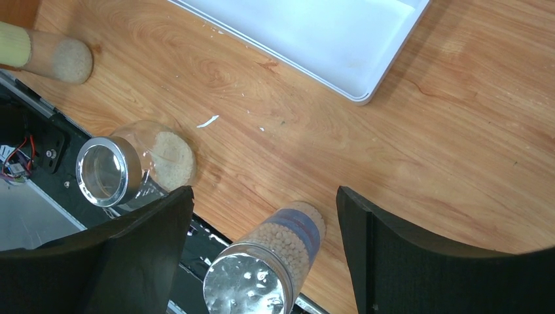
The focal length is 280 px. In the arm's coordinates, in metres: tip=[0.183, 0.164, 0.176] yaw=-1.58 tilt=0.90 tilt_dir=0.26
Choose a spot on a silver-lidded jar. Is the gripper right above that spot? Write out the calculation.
Silver-lidded jar: pixel (262, 261)
Going straight down, the gripper lands at: (317, 171)
Error right in the image ≈ -0.007 m
Error up in the image ≈ -0.044 m
Image right, in the arm's axes = (cos(yaw), sin(yaw)) = (cos(-1.58), sin(-1.58)) = (-0.009, -1.000)
Image up, in the arm's axes = (-sin(yaw), cos(yaw)) = (1.000, -0.009)
Move = error right × image right + error up × image up = -0.007 × (-0.009, -1.000) + (-0.044) × (1.000, -0.009) = (-0.044, 0.007) m
Goal = tip + move = (0.183, 0.164) + (-0.044, 0.007) = (0.139, 0.171) m
Distance to move = √((-0.044)² + 0.007²) = 0.045 m
Lined up (within 0.02 m)? 0.045 ≥ 0.02, so no
